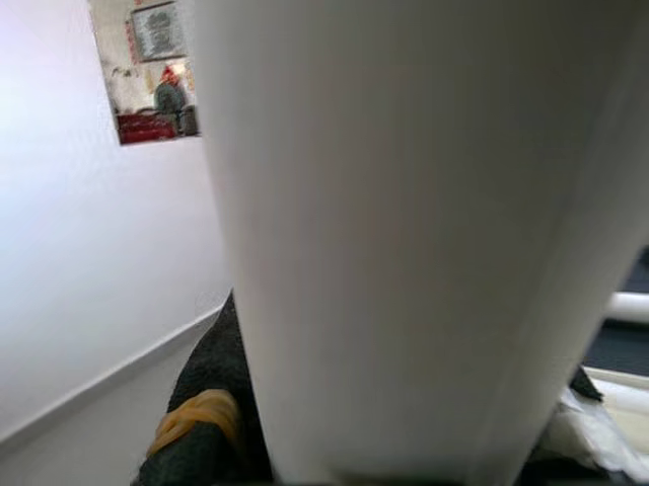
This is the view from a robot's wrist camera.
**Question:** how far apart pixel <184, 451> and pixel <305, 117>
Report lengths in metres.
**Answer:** It comes to 0.052 m.

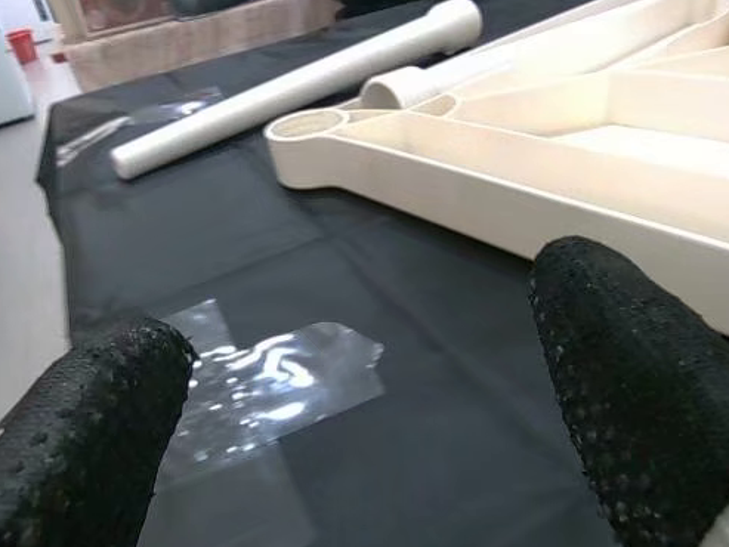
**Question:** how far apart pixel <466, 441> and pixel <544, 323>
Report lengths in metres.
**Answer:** It comes to 0.122 m.

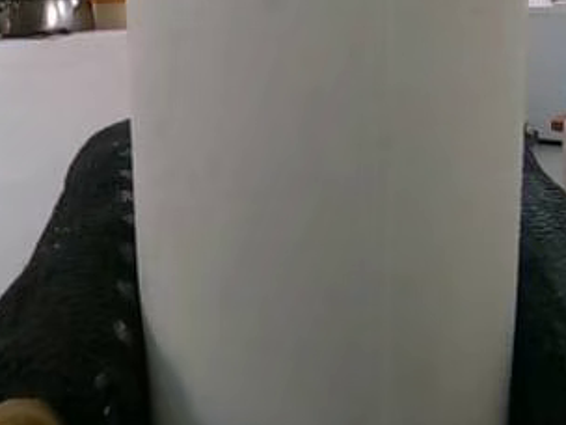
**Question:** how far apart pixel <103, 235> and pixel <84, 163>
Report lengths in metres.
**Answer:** It comes to 0.011 m.

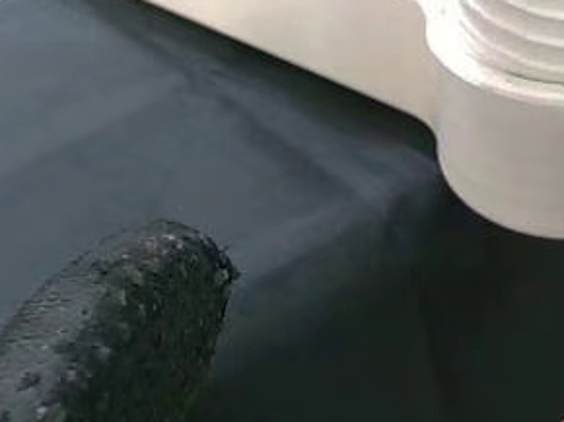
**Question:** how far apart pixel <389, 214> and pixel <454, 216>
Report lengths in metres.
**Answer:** It comes to 0.016 m.

